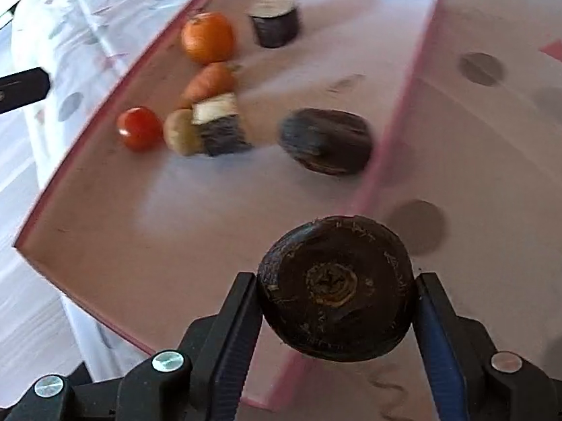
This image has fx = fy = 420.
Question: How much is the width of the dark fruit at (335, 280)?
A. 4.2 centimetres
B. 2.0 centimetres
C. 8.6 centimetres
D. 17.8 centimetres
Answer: A

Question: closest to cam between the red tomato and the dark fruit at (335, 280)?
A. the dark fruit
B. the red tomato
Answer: A

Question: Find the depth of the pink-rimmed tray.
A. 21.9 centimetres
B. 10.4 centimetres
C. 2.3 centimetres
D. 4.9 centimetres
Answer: A

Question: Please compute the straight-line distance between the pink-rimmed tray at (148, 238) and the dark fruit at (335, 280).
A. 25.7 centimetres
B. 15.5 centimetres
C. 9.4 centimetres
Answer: B

